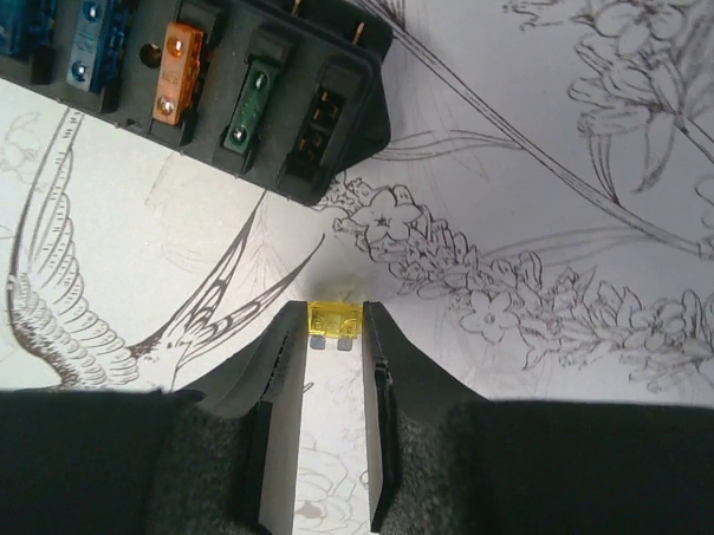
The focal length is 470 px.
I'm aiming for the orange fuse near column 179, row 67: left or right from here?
Left.
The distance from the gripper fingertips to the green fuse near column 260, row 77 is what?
7.9 cm.
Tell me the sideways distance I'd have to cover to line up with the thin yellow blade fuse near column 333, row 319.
0.4 cm right.
